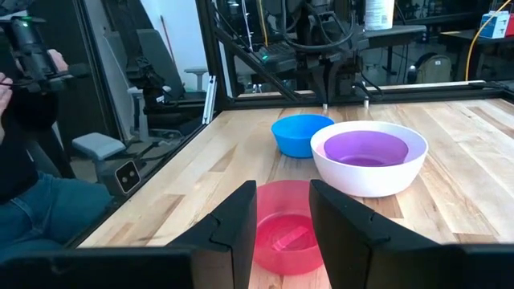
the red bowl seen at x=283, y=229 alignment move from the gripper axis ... Right 0.7 inches, down 6.0 inches.
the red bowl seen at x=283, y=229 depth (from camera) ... 12.6 inches.
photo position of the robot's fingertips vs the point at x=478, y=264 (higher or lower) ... Higher.
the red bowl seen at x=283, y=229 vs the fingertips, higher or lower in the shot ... Lower.
